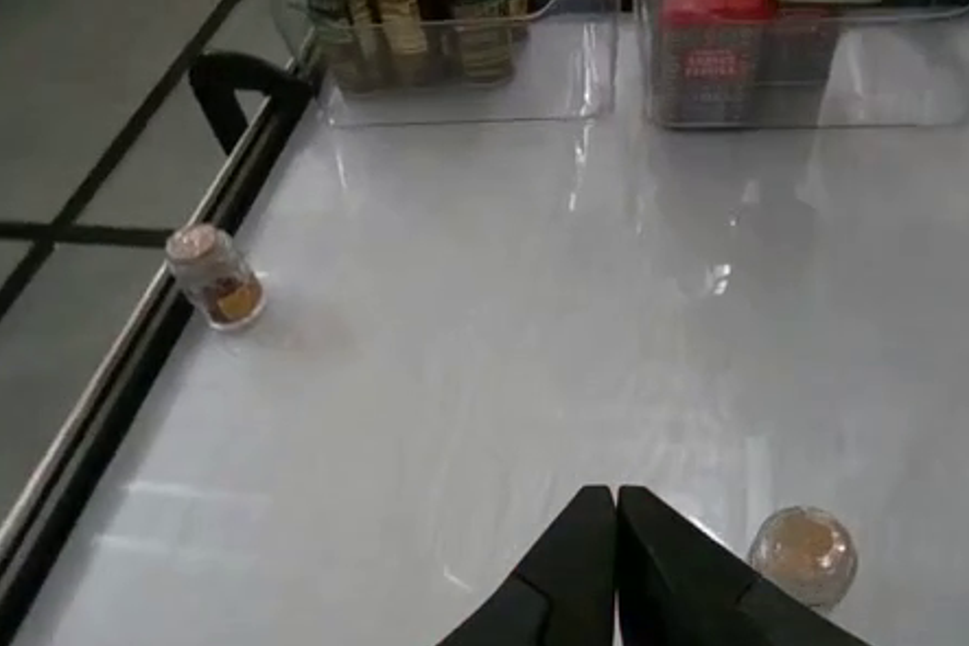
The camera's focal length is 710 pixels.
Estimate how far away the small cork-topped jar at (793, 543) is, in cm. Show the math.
Physical span ≈ 3.8 cm
Edge pixels: (763, 523), (850, 582)
Span in the image = √((850 - 763)² + (582 - 523)²) = 105 px
Distance from the camera = focal length × physical span / span in the image = 710 × 3.8 / 105 = 25.7 cm
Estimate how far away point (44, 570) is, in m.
0.36
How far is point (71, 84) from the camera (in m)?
2.30
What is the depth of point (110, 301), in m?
1.70
